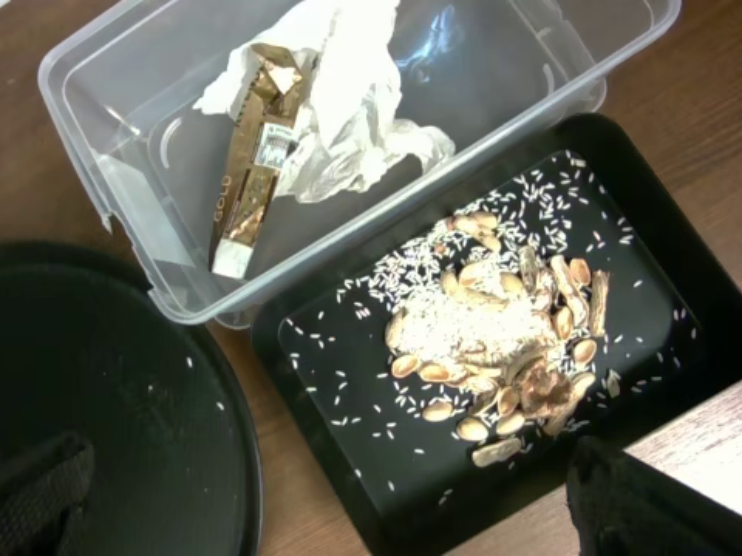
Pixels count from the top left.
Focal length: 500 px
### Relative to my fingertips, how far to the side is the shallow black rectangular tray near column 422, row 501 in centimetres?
right 6.3

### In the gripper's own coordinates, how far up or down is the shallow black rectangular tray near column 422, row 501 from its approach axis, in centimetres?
down 20.7

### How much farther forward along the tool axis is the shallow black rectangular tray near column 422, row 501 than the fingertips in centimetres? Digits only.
17.3

